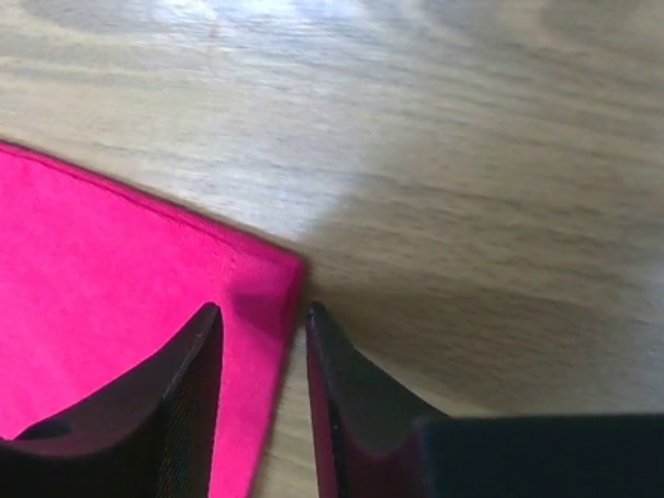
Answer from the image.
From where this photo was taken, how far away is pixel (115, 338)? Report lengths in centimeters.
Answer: It's roughly 18.2 cm from the lens.
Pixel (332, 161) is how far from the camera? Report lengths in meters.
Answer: 0.136 m from the camera.
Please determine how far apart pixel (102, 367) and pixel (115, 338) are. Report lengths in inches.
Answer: About 0.6 in, straight-line.
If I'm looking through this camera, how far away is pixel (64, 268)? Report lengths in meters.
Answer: 0.180 m or so.
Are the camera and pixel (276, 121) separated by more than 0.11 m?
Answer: yes
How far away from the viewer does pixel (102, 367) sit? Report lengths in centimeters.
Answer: About 19.0 cm.
